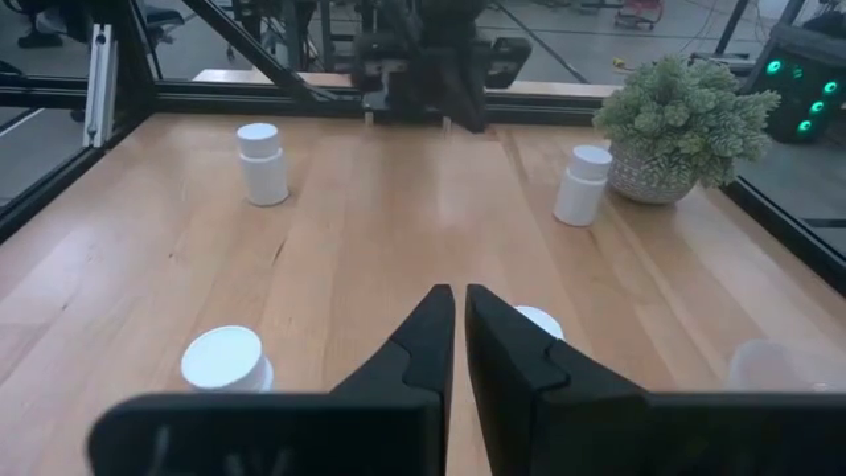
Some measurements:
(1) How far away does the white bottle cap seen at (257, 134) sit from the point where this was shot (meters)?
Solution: roughly 0.384 meters
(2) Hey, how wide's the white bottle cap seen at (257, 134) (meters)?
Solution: roughly 0.033 meters
